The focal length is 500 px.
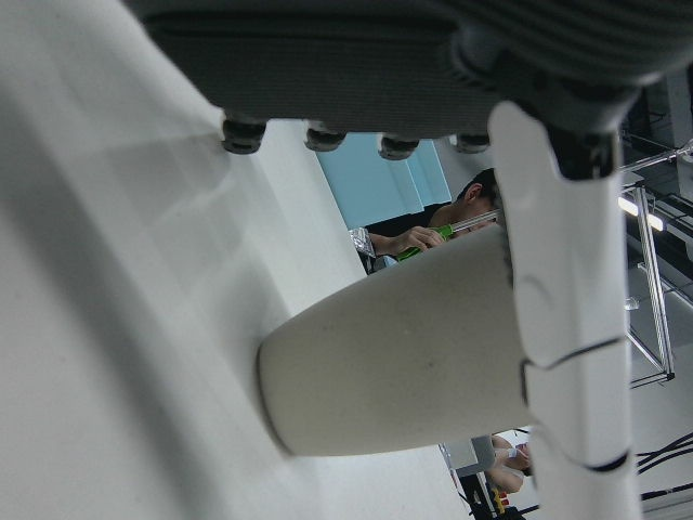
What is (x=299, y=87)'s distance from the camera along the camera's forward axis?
84 mm

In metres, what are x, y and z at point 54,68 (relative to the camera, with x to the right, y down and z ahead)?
(-0.085, -0.055, 0.144)

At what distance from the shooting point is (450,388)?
17.3cm

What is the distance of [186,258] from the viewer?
182 mm

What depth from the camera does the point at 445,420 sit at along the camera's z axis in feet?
0.583

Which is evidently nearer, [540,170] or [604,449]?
[540,170]

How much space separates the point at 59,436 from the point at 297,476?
12.6 centimetres

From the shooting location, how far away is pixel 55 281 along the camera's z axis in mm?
117

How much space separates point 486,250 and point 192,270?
0.105 metres

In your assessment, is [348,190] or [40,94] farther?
[348,190]

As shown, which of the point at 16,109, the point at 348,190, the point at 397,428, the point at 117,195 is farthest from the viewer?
the point at 348,190

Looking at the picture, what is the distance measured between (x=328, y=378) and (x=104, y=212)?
0.312 feet

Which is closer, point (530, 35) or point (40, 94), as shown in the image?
point (530, 35)

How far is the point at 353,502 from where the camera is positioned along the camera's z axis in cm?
26.8

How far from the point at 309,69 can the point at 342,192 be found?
478 mm

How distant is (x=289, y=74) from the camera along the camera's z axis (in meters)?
0.082

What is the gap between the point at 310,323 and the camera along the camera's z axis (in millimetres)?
195

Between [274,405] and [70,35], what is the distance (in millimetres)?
147

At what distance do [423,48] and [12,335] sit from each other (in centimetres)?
9.5

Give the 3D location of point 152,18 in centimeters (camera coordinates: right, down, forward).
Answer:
(-3.0, -3.6, 7.5)

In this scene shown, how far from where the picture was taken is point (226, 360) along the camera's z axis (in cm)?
18.4

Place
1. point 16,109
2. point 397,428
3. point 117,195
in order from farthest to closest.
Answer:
point 397,428 > point 117,195 > point 16,109

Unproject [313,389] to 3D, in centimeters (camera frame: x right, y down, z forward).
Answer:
(-1.3, 5.0, 18.9)
